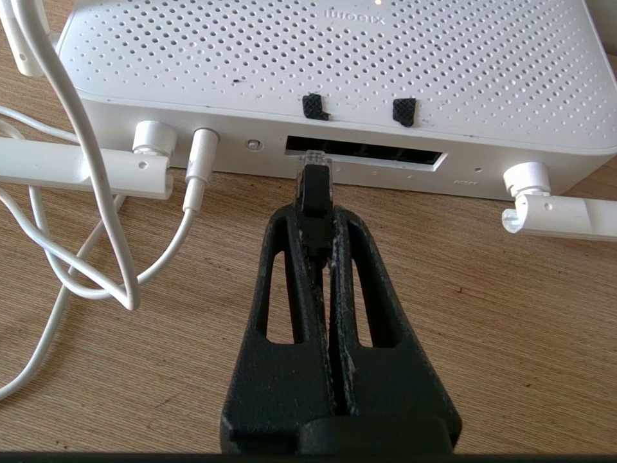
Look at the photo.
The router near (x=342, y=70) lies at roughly 13.4 cm from the camera.
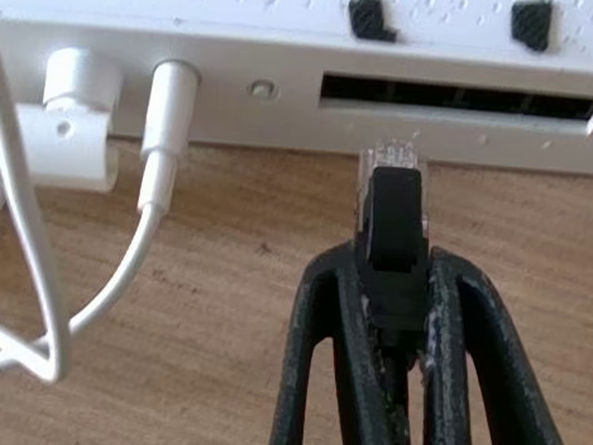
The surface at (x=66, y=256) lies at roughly 15.8 cm from the camera.
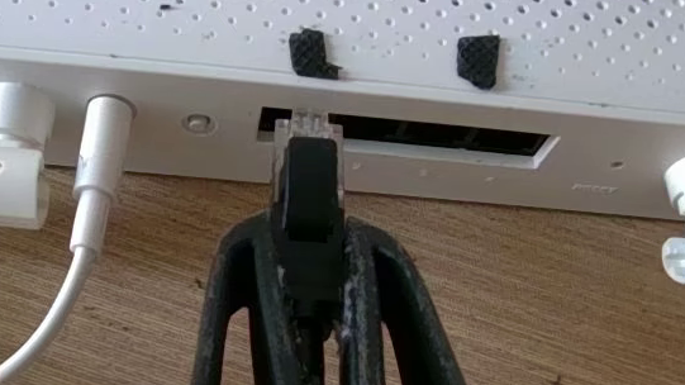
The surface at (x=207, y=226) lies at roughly 15.9 cm from the camera.
